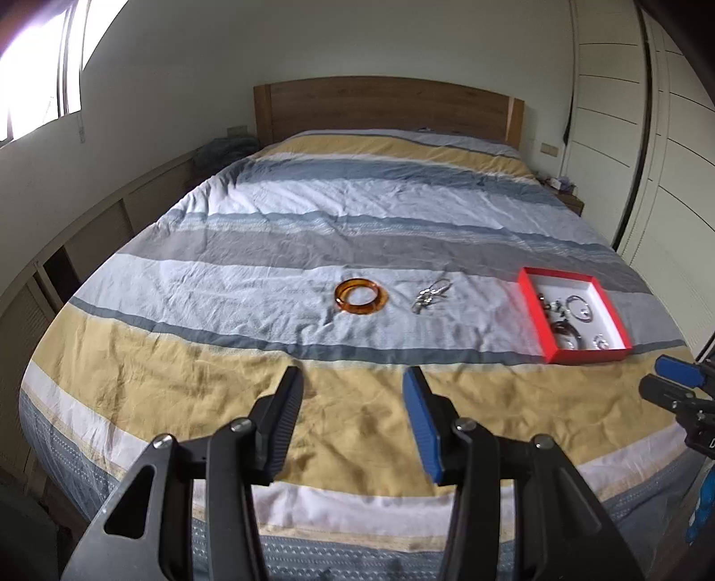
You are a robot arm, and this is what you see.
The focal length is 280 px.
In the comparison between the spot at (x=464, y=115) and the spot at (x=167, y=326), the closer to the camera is the spot at (x=167, y=326).
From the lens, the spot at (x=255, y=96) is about 55.2 inches away.
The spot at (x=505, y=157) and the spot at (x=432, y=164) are 21.2 inches apart.
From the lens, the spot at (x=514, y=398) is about 11.8 inches away.
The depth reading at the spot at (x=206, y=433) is 10.4 inches.
